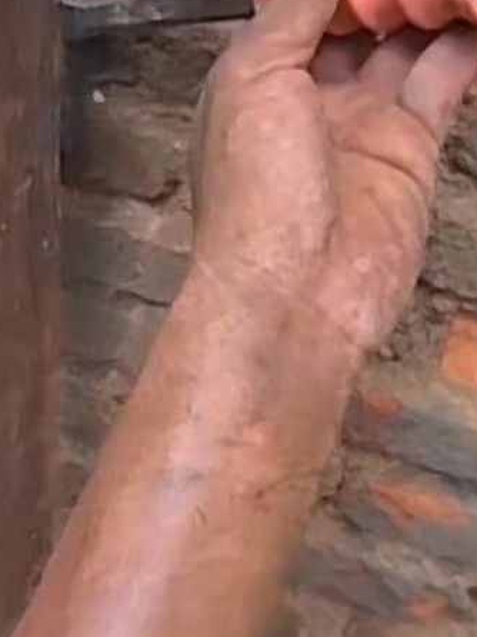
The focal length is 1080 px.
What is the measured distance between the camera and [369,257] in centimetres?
30.0

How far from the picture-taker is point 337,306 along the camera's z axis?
29.5 centimetres

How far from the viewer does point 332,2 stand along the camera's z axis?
1.067 ft

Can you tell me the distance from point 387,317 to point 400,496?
0.30 m

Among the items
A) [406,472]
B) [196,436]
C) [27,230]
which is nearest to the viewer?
[196,436]

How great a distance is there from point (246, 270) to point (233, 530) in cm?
6.9

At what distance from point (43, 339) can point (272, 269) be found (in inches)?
7.22

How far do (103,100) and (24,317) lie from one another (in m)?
0.13

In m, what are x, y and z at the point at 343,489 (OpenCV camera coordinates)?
(0.057, 0.093, 0.592)

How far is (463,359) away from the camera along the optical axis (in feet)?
1.73

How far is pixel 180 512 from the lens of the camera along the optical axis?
0.914 ft

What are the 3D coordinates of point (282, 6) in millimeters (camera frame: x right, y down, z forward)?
(13, -93, 319)

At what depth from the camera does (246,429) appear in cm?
28.5

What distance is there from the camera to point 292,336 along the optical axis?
289mm

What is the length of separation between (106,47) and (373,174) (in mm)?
206

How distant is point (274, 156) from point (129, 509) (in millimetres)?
101

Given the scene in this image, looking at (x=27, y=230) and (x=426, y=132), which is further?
(x=27, y=230)

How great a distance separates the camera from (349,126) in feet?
1.12

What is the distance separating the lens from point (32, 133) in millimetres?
373

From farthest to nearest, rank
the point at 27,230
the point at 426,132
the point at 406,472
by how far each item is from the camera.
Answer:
the point at 406,472 > the point at 27,230 > the point at 426,132

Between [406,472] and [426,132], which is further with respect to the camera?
[406,472]

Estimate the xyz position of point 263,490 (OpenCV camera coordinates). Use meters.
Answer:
(0.007, 0.045, 0.285)

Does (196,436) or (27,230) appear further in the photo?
(27,230)
